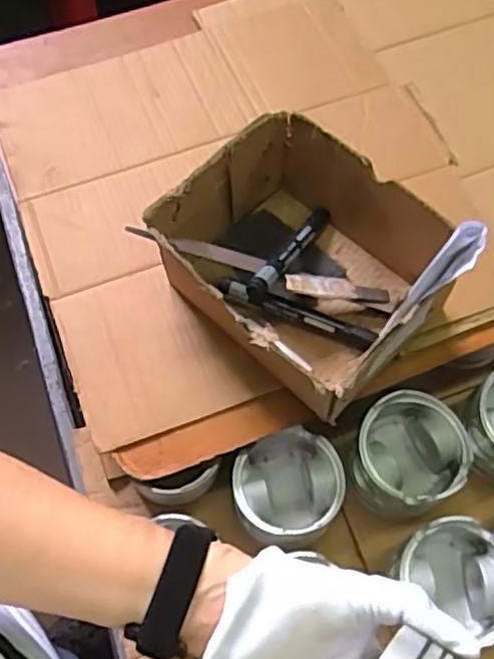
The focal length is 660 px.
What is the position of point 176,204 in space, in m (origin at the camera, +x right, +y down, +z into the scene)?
(-0.058, -0.102, 0.543)

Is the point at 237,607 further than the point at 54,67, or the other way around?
the point at 54,67

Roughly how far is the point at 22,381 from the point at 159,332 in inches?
35.19

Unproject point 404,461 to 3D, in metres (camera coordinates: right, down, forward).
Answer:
(0.143, 0.120, 0.606)

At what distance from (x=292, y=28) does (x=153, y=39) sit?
0.156 m

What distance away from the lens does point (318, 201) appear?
617 mm

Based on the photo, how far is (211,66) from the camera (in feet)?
2.416

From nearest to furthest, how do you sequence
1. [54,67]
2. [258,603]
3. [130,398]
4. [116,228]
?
[258,603] → [130,398] → [116,228] → [54,67]

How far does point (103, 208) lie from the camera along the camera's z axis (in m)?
0.646

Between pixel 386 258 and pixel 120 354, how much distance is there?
0.808 ft

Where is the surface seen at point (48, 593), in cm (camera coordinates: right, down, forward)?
(-10.4, 13.9, 34.3)

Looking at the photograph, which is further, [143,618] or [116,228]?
[116,228]

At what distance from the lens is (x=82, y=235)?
0.630m

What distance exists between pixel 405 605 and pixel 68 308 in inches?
14.74

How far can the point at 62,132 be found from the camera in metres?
0.685

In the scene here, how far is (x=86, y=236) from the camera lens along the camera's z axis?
0.630 metres

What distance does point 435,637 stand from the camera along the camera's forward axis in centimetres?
35.3

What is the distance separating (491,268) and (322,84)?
271 millimetres

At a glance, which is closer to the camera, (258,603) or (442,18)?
(258,603)

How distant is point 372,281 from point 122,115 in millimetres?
320

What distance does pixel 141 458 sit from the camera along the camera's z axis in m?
0.533

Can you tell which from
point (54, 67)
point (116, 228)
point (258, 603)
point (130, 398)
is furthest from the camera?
point (54, 67)

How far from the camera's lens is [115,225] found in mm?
639
